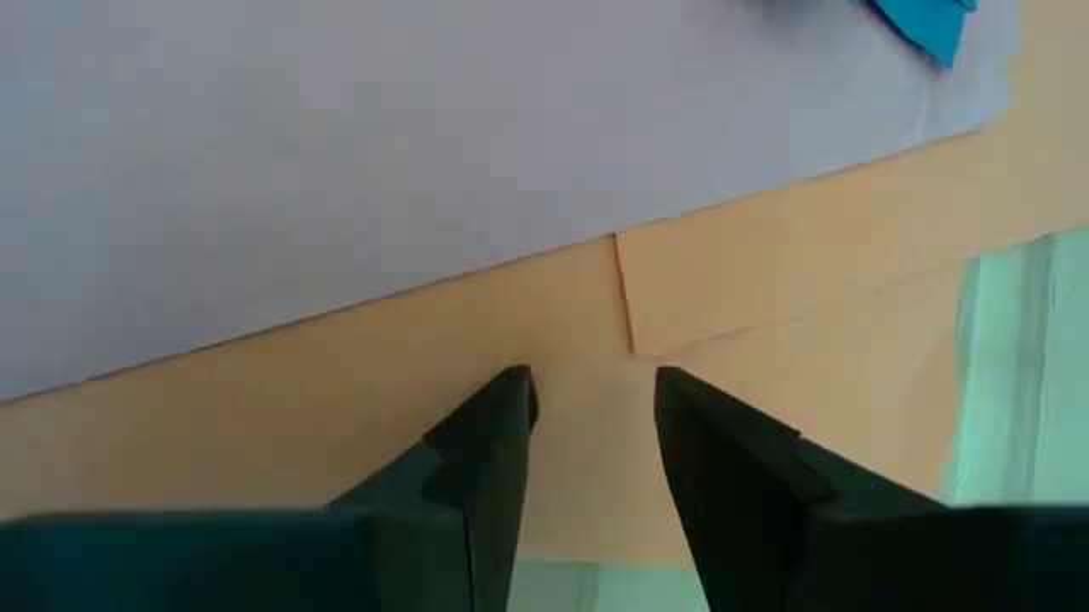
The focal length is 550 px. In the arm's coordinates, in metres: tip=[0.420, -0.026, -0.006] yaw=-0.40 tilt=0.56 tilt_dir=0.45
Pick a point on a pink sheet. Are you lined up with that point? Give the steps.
Pink sheet: pixel (426, 153)
Going straight down, the gripper lands at: (582, 398)
Error right in the image ≈ -0.034 m
Error up in the image ≈ 0.045 m
Image right, in the arm's axes = (cos(yaw), sin(yaw)) = (cos(-0.40), sin(-0.40)) = (0.921, -0.389)
Image up, in the arm's axes = (-sin(yaw), cos(yaw)) = (0.389, 0.921)
Move = error right · image right + error up · image up = -0.034 · (0.921, -0.389) + 0.045 · (0.389, 0.921) = (-0.014, 0.055) m
Goal = tip + move = (0.420, -0.026) + (-0.014, 0.055) = (0.406, 0.029) m
Distance to move = √((-0.014)² + 0.055²) = 0.057 m
Lined up (within 0.02 m)? 0.057 ≥ 0.02, so no
